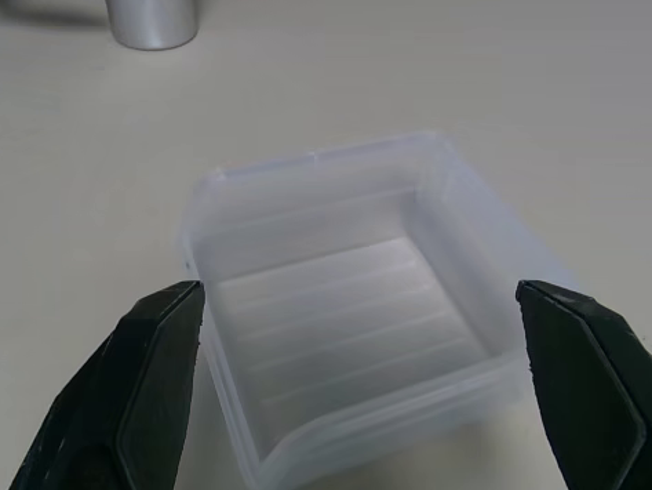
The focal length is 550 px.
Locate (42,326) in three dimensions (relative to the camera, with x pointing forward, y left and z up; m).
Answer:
(0.181, 0.097, -0.028)

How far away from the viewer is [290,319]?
19.4cm

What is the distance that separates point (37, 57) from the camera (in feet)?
1.041

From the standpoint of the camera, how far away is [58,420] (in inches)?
3.10

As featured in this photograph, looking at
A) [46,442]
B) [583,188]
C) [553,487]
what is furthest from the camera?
[583,188]

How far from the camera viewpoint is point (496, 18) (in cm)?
40.2

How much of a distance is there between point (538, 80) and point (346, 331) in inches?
8.88

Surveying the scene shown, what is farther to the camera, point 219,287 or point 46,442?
point 219,287

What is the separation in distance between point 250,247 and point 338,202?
3.9 centimetres

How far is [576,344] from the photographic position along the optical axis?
10.0 centimetres

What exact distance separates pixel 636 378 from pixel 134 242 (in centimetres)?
18.0

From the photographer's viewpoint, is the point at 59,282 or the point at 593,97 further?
the point at 593,97

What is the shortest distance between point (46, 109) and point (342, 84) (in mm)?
158

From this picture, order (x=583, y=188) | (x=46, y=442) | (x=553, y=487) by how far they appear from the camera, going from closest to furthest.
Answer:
(x=46, y=442) → (x=553, y=487) → (x=583, y=188)

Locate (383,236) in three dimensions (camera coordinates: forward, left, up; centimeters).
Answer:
(22.5, -2.4, 0.3)

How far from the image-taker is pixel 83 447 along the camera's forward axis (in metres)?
0.074

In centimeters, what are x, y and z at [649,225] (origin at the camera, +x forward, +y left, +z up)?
(24.1, -14.3, 0.8)

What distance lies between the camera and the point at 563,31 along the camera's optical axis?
1.286 feet

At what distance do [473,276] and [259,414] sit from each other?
0.093 meters

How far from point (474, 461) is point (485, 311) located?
0.180 ft

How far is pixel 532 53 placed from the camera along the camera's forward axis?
14.25 inches

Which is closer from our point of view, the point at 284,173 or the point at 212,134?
the point at 284,173

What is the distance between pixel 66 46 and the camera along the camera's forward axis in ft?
1.083
